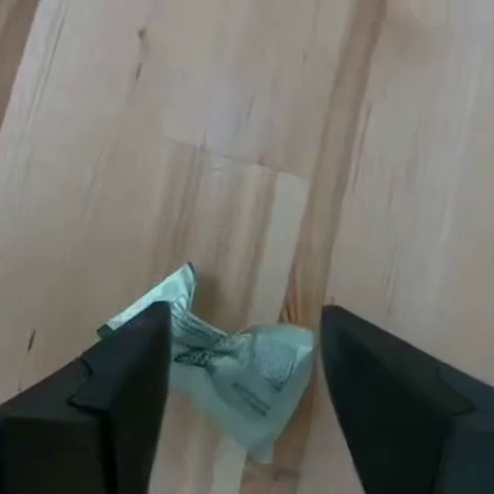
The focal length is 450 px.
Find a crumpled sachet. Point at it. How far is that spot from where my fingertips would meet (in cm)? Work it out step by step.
Where the fingertips would meet: at (253, 328), depth ≈ 11.0 cm
Crumpled sachet: at (242, 369), depth ≈ 11.8 cm
Ahead = object depth - fingertip depth = 11.8 - 11.0 = 0.8 cm
Right of the fingertips ≈ -0.2 cm
Down from the fingertips ≈ 1.3 cm
Straight-line distance = √(ahead² + right² + down²) = √(0.8² + (-0.2)² + 1.3²) = 1.5 cm
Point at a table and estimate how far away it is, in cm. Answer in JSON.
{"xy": [457, 163], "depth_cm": 14.1}
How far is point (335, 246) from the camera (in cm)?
13.5
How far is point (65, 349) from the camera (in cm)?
12.5
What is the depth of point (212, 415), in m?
0.121
